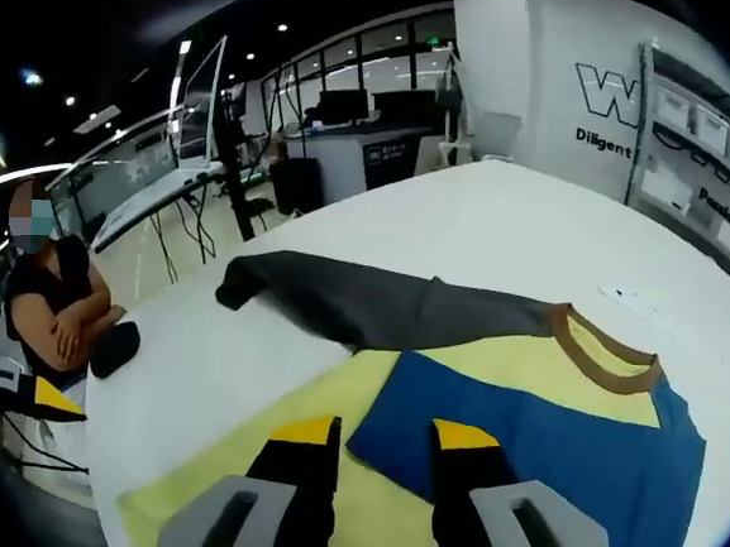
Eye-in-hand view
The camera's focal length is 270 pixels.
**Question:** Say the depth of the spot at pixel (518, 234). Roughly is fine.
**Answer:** 35 centimeters

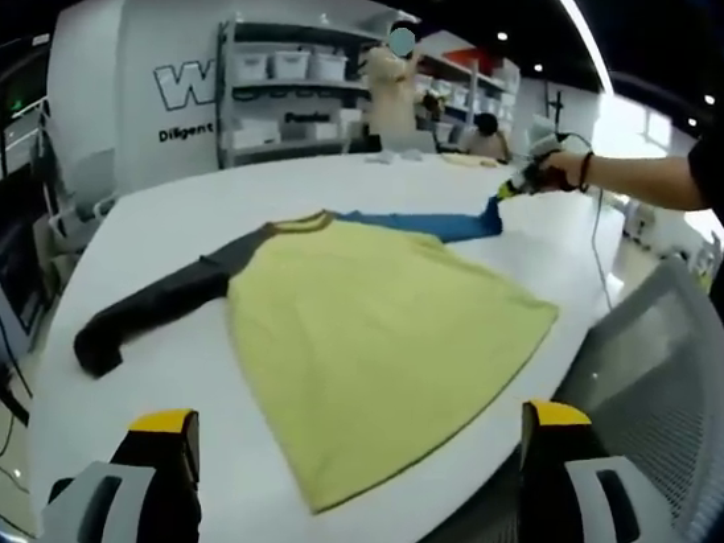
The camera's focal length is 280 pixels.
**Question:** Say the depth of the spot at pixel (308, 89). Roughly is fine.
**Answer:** 244 centimeters

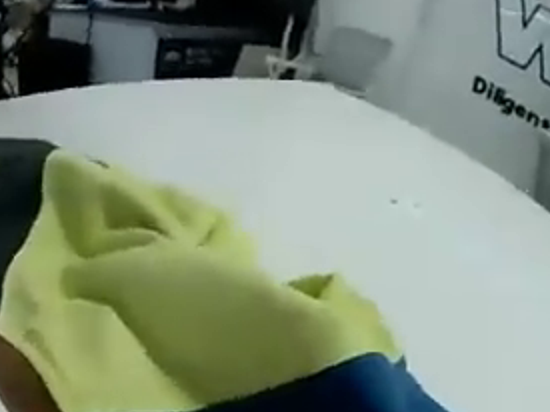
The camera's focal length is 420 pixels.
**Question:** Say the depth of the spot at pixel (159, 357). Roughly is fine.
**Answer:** 18 centimeters

